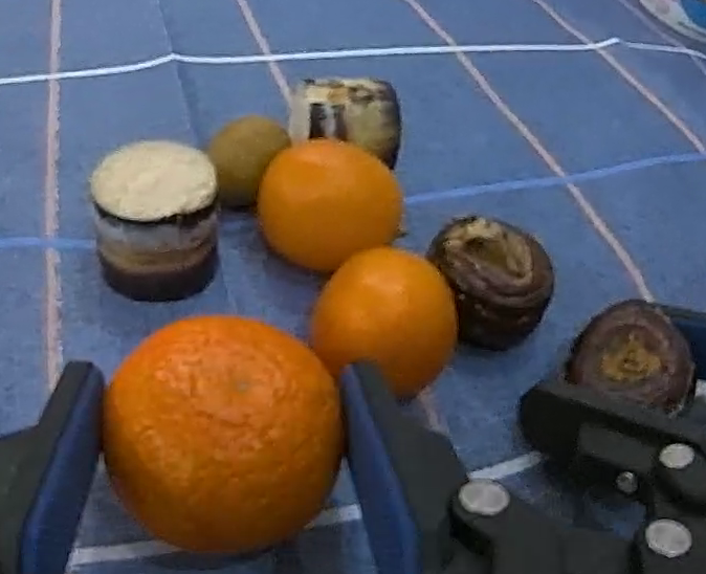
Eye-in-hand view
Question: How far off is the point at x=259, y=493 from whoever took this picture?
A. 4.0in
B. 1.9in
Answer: A

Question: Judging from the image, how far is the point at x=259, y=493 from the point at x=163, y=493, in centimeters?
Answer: 1.6cm

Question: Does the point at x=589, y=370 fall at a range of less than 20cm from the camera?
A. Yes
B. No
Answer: A

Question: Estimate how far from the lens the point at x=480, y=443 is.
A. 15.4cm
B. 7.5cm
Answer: A

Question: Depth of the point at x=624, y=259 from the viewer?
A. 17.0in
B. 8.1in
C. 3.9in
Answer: B

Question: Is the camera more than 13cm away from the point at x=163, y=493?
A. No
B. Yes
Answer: A

